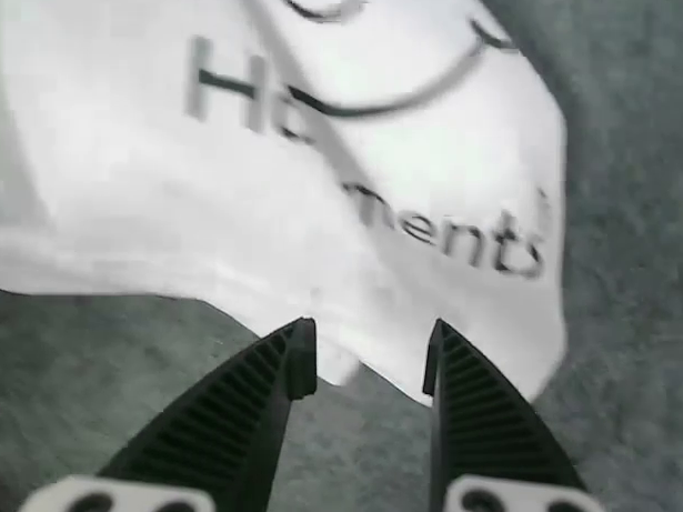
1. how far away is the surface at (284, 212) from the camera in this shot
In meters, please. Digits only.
0.186
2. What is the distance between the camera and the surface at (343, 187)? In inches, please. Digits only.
7.1
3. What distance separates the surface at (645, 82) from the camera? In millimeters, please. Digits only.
165
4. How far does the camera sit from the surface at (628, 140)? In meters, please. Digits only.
0.173
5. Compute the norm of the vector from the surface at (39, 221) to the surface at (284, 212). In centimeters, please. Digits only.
8.8
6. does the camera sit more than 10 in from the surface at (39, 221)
no
